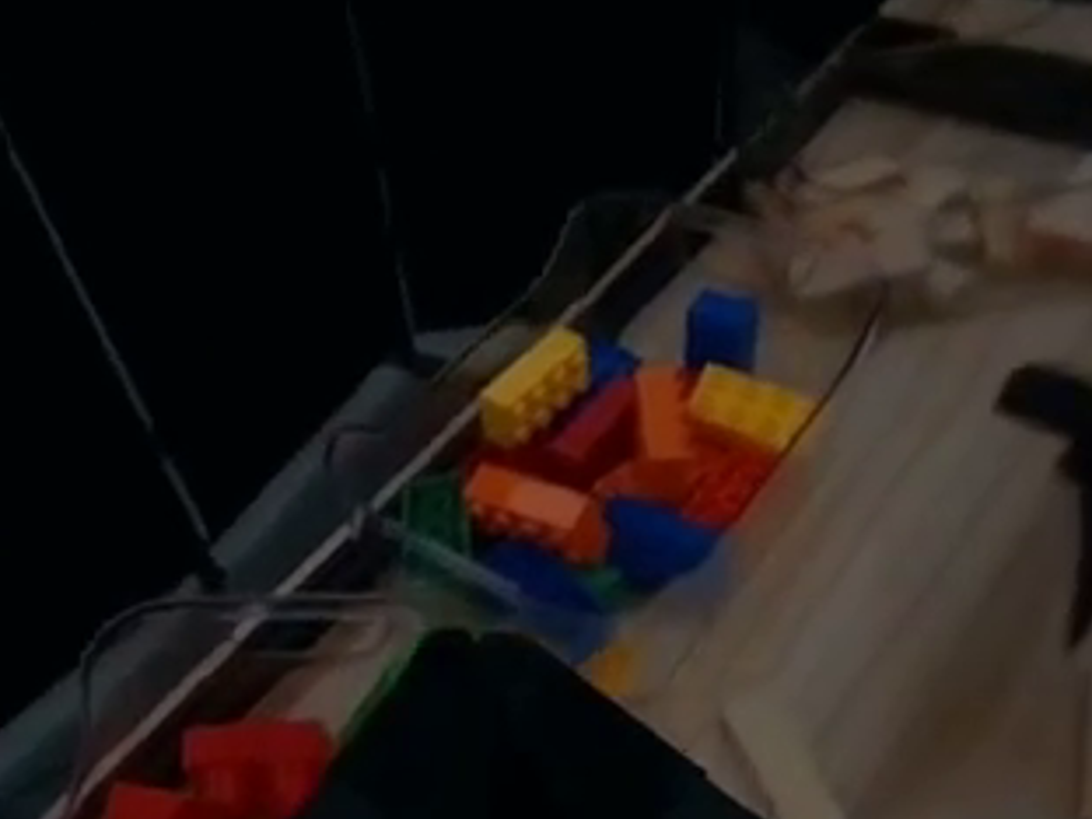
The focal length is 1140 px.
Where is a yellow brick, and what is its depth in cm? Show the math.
Position in the image: (750, 411)
Endpoints: (693, 390), (798, 428)
Span in pixels = sqrt((798 - 693)^2 + (428 - 390)^2) = 112 px
True span: about 5.5 cm
Distance = focal length * true span / span in pixels = 1140 * 5.5 / 112 = 56.0 cm
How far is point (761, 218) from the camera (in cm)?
71.0
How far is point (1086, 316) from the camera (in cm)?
64.4
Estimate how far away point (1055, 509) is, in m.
0.559
